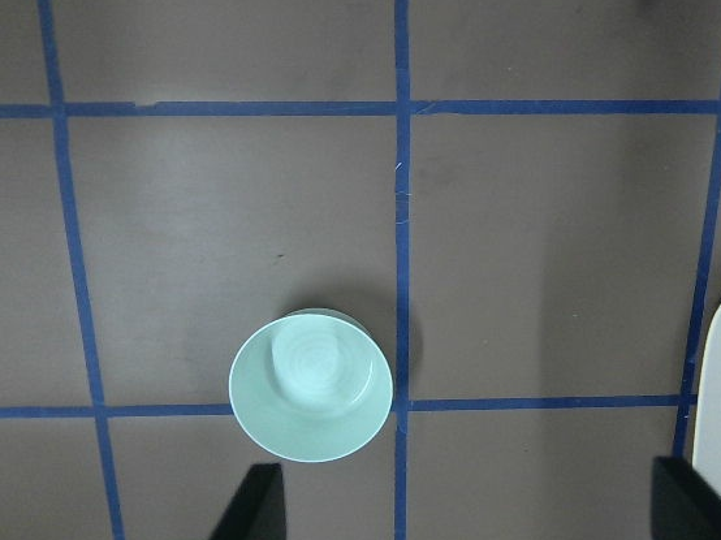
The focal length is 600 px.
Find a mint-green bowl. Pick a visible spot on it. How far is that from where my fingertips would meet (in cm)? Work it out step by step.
Where the fingertips would meet: pixel (465, 477), depth ≈ 16.0 cm
Mint-green bowl: pixel (310, 384), depth ≈ 48.6 cm
Ahead = object depth - fingertip depth = 48.6 - 16.0 = 32.6 cm
Right of the fingertips ≈ -10.3 cm
Down from the fingertips ≈ 4.8 cm
Straight-line distance = √(ahead² + right² + down²) = √(32.6² + (-10.3)² + 4.8²) = 34.5 cm
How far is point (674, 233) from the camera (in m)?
0.47
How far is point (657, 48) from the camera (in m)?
0.43
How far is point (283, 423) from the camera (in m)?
0.47
